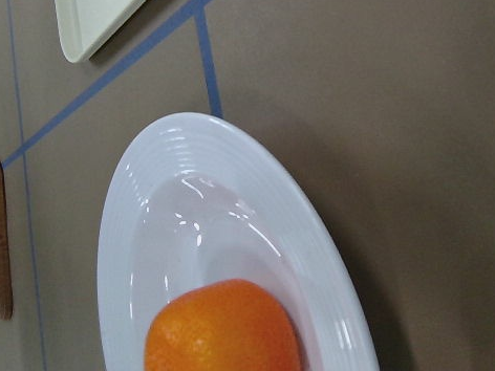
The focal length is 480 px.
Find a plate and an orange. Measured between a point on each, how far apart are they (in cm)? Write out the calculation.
Plate: at (203, 209), depth ~ 25.2 cm
Orange: at (224, 326), depth ~ 19.6 cm
Offset across the image ~ 4.0 cm
Depth offset = 25.2 - 19.6 = 5.6 cm
Straight-line distance = sqrt(offset across the image**2 + depth offset**2) = sqrt(4.0**2 + 5.6**2) = 6.9 cm
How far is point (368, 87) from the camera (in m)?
0.191
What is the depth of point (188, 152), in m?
0.231
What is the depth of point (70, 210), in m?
0.457
